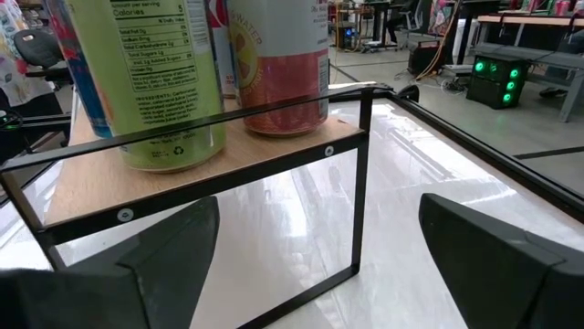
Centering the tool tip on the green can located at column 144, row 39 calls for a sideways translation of 80 mm to the left.
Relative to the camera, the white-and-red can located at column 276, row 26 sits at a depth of 172 mm.
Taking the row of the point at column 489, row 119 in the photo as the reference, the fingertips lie below it.
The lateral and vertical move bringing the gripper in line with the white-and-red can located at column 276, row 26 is 19 mm to the left and 70 mm up.
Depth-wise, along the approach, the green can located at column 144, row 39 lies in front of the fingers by 55 mm.
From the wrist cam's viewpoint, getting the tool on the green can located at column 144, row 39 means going up.
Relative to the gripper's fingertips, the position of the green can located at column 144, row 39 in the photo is higher.
